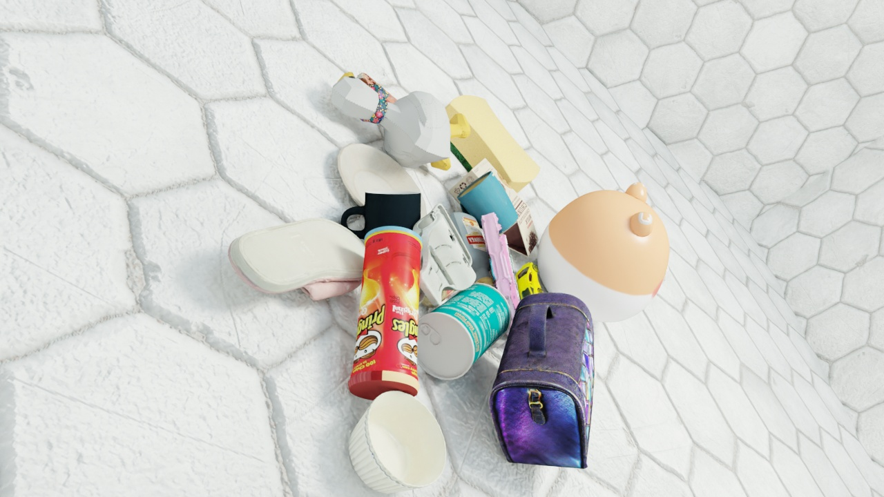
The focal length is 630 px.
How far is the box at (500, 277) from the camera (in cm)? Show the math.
Edges: (486, 213), (512, 321)
Actual size parallel to the image plane ≈ 19.8 cm
Apparent size = √((512 - 486)² + (321 - 213)²) = 111 px
Distance from the camera = focal length × actual size / apparent size = 630 × 19.8 / 111 = 112.4 cm
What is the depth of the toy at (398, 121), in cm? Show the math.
Edges: (332, 87), (450, 162)
Actual size parallel to the image plane ≈ 25.6 cm
Apparent size = √((450 - 332)² + (162 - 87)²) = 140 px
Distance from the camera = focal length × actual size / apparent size = 630 × 25.6 / 140 = 115.2 cm
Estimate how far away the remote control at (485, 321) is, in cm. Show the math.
Edges: (468, 289), (496, 340)
Actual size parallel to the image plane ≈ 9.8 cm
Apparent size = √((496 - 468)² + (340 - 289)²) = 58 px
Distance from the camera = focal length × actual size / apparent size = 630 × 9.8 / 58 = 106.4 cm
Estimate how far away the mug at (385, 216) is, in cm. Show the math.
Edges: (341, 216), (421, 216)
Actual size parallel to the image plane ≈ 12.2 cm
Apparent size = 421 - 341 = 80 px
Distance from the camera = focal length × actual size / apparent size = 630 × 12.2 / 80 = 96.1 cm
